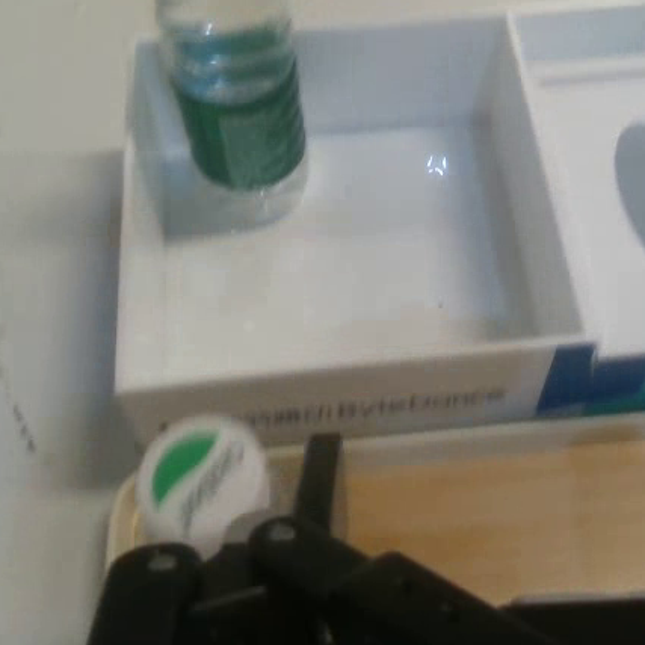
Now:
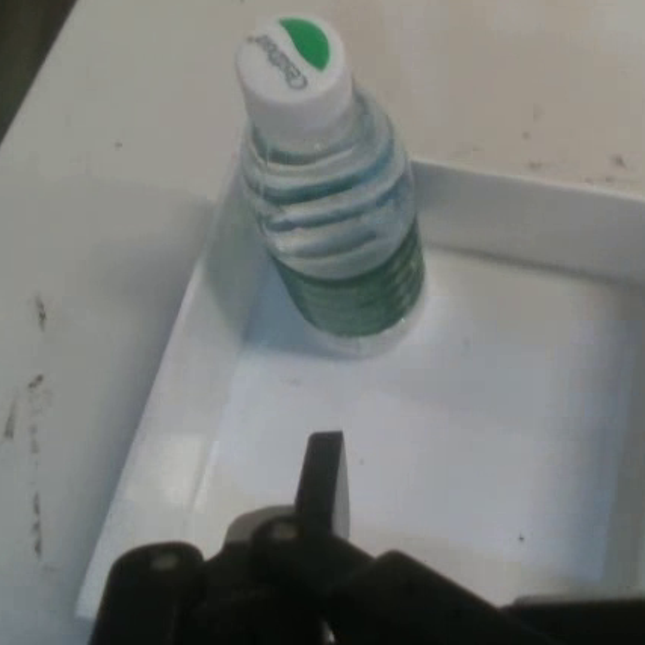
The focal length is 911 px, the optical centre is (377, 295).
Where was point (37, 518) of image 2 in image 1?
[22, 424]
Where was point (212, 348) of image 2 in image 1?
[148, 222]
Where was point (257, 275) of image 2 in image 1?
[161, 183]
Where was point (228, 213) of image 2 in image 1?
[134, 107]
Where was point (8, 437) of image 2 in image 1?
out of view
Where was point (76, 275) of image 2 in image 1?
out of view
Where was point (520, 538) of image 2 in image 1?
[441, 307]
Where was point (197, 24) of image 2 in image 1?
[37, 32]
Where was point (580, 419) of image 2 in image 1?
[455, 217]
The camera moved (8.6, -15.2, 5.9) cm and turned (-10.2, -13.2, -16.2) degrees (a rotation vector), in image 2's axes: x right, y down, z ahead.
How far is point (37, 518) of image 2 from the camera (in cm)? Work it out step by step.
Same point in image 1: (22, 424)
Lens distortion: small
Corrected for the turn = (22, 424) rotated by (10.2, 13.2, 16.2) degrees = (248, 190)
Parallax in y = 190 − 518 = -328 px
Pixels from centre = 190 − 295 = -105 px
Depth = (focal length × move down − pixels from centre × move ahead) / parallax = (911 × (-15.2) − (-105) × 5.9) / (-328) = (-13847.2 − (-619.5)) / (-328) = -13227.7 / (-328) = 40.3 cm
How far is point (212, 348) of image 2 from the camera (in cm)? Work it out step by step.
Same point in image 1: (148, 222)
Lens distortion: small
Corrected for the turn = (148, 222) rotated by (10.2, 13.2, 16.2) degrees = (409, 28)
Parallax in y = 28 − 348 = -320 px
Pixels from centre = 28 − 295 = -267 px
Depth = (focal length × move down − pixels from centre × move ahead) / parallax = (911 × (-15.2) − (-267) × 5.9) / (-320) = (-13847.2 − (-1575.3)) / (-320) = -12271.9 / (-320) = 38.3 cm
